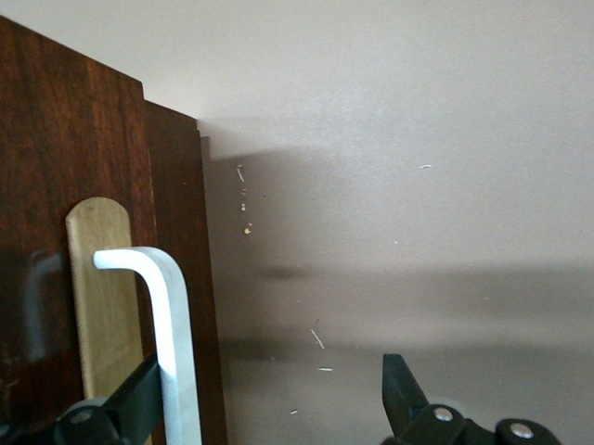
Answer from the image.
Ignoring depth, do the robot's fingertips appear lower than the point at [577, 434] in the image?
no

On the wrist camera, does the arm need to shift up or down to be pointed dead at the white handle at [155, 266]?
up

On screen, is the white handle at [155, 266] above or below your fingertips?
above

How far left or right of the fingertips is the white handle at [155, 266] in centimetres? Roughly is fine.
left: 5

